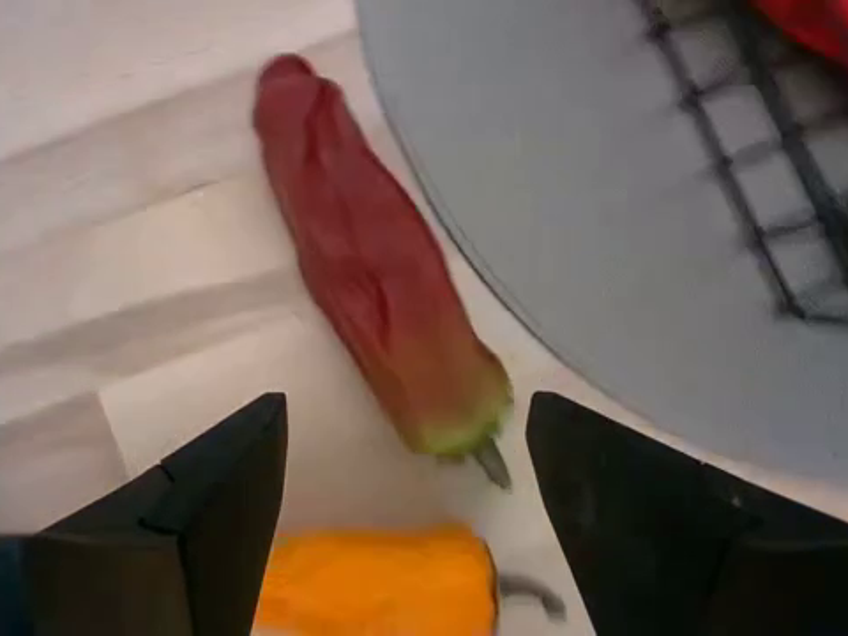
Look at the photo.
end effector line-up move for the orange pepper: 0.00 m to the left, then 0.06 m down
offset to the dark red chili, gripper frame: 0.00 m to the left, then 0.01 m up, then 0.05 m forward
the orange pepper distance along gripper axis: 0.02 m
